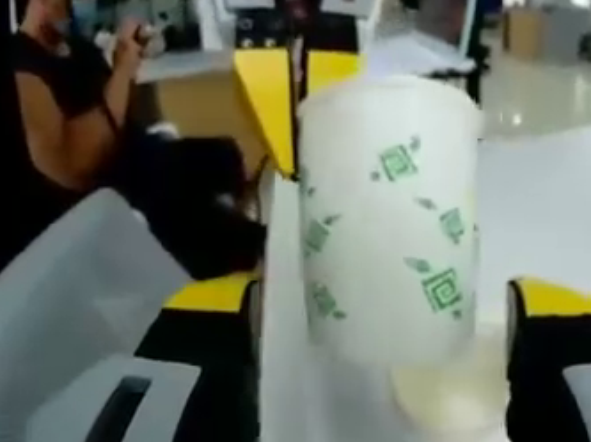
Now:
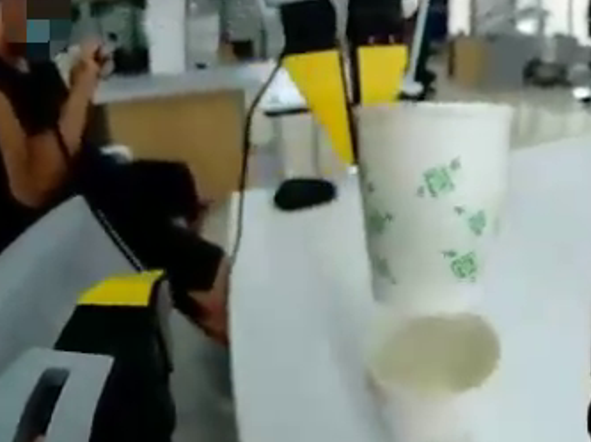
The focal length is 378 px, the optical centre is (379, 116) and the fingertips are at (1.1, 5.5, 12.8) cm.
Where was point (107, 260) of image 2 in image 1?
[137, 250]
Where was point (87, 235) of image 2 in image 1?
[114, 228]
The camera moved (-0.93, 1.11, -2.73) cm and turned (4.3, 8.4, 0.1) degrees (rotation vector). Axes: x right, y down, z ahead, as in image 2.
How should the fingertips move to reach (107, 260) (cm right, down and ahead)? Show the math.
Match in image 1: (137, 250)
Lens distortion: too large to triangulate
Depth: about 22.9 cm
Right of the camera: about -22.0 cm
Down from the camera: about 11.6 cm
Offset = (right, down, depth) - fingertips = (-22.0, 11.6, 22.9) - (1.1, 5.5, 12.8) = (-23.1, 6.1, 10.1) cm
Between the fingers? no
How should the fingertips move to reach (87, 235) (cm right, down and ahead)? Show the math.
Match in image 1: (114, 228)
Lens distortion: too large to triangulate
Depth: about 22.0 cm
Right of the camera: about -23.0 cm
Down from the camera: about 9.4 cm
Offset = (right, down, depth) - fingertips = (-23.0, 9.4, 22.0) - (1.1, 5.5, 12.8) = (-24.1, 3.9, 9.2) cm
Between the fingers? no
